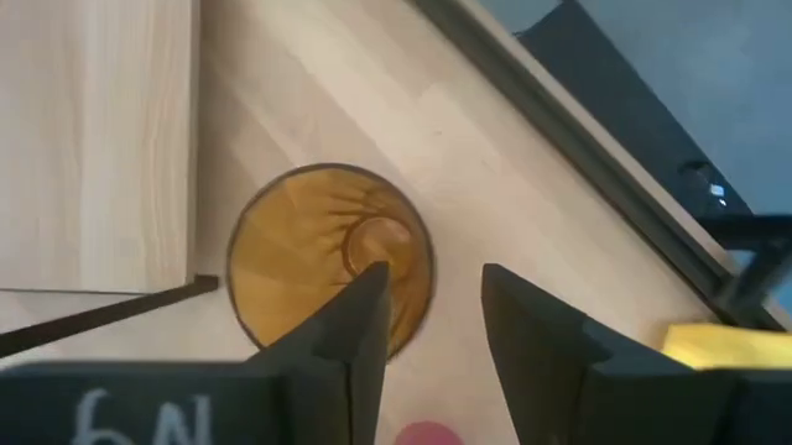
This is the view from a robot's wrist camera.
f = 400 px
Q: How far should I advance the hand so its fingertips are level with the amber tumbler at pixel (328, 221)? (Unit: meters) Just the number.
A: 0.084
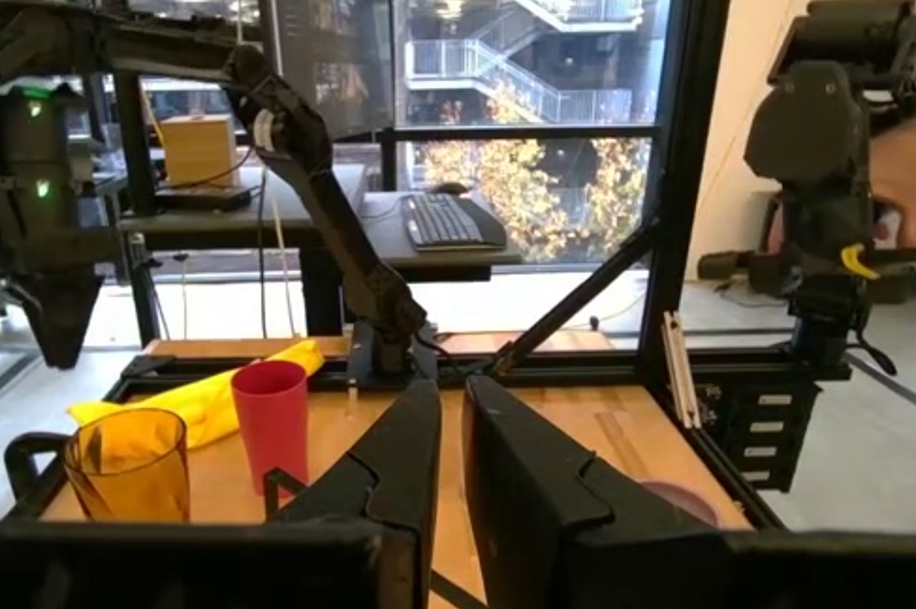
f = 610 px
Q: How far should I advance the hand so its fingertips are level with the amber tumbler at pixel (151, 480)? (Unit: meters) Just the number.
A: 0.292
